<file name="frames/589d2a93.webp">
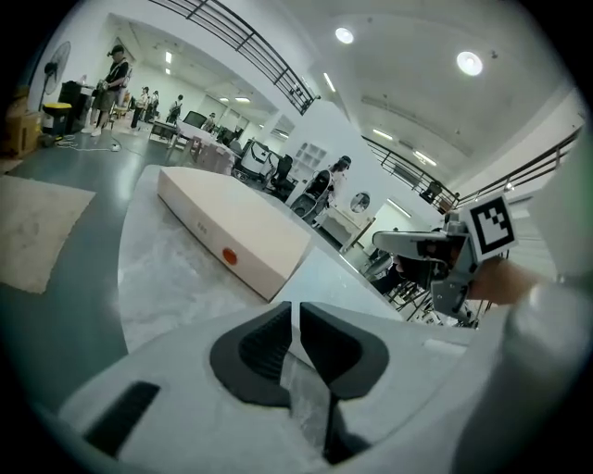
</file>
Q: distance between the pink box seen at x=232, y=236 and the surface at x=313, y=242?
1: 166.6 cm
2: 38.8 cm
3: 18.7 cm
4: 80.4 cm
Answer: 2
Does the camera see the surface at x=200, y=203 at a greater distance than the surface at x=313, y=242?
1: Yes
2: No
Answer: 2
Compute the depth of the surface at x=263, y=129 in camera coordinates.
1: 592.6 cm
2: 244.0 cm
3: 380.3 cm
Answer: 3
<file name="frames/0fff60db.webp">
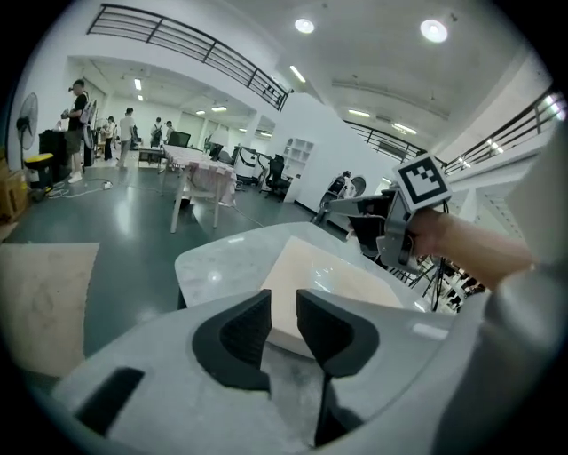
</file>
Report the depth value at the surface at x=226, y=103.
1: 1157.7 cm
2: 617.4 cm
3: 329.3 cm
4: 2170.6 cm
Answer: 3
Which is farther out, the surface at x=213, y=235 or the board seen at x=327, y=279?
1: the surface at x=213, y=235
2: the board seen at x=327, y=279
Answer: 1
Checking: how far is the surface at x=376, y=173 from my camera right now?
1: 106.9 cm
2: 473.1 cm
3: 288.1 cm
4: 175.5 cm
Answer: 3
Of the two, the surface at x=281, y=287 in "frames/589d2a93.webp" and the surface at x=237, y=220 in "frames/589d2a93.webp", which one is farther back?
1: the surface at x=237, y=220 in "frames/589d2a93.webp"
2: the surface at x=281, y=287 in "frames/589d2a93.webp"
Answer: 1
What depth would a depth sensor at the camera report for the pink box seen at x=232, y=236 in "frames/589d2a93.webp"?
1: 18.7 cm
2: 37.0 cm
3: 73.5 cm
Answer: 1
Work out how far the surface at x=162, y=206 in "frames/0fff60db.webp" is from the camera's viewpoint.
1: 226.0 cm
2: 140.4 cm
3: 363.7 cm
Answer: 2
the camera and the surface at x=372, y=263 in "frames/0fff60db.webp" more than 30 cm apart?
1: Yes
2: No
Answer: 1
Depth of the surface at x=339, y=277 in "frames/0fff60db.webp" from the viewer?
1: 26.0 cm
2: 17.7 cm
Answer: 1
